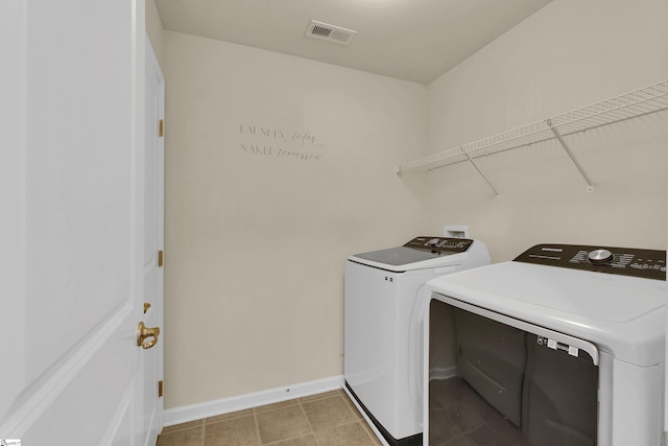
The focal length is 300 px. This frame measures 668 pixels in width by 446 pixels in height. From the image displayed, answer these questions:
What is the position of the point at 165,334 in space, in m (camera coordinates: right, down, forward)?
(-1.09, 0.72, 1.93)

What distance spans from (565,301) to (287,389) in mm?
1907

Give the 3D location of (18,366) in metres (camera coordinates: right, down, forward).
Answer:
(-0.33, 0.15, 0.31)

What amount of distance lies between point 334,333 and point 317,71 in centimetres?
205

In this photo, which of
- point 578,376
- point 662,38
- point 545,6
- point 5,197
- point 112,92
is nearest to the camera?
point 5,197

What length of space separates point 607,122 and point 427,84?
5.10 ft

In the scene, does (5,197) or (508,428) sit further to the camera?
(508,428)

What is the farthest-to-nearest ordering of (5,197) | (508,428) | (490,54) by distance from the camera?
(490,54) → (508,428) → (5,197)

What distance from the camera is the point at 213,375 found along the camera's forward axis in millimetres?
2039

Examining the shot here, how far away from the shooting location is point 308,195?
2.28 meters

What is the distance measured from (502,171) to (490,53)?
828 mm

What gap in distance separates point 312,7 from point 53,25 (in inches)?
66.7

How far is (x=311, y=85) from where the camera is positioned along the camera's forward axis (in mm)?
2299

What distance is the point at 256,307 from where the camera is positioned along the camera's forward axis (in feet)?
7.04

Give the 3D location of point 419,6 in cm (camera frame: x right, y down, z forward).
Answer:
(49, -124, 171)

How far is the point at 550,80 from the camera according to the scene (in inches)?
65.9

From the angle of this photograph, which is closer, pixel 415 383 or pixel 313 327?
pixel 415 383

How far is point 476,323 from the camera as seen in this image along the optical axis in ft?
3.79

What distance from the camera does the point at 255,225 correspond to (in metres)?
2.15

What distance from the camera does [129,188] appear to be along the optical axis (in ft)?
2.37

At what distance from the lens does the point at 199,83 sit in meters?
2.01

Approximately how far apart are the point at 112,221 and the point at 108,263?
0.28 feet

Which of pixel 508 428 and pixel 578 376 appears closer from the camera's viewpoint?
pixel 578 376
